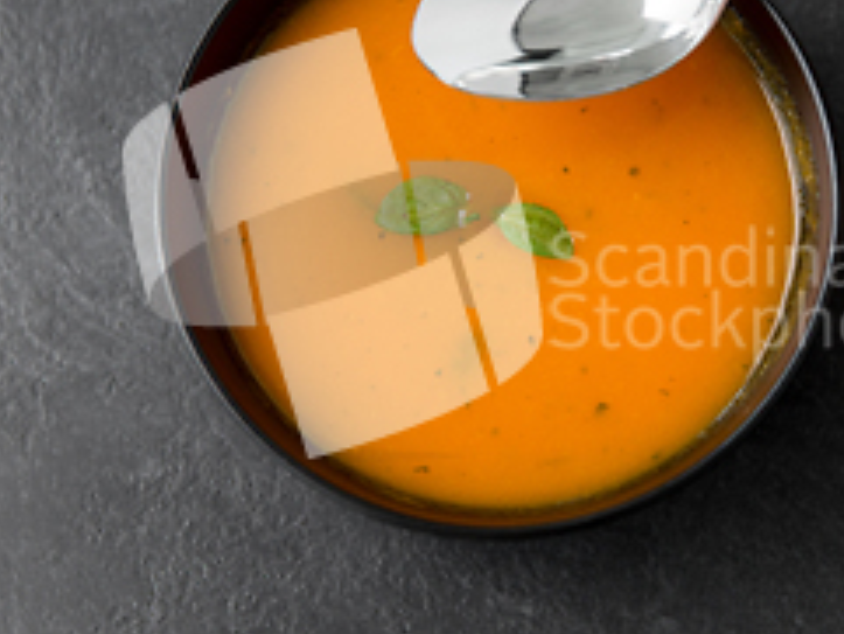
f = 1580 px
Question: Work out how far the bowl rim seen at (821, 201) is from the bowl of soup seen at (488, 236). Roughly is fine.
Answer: The bowl of soup seen at (488, 236) lies at a distance from the bowl rim seen at (821, 201) of about 75 mm.

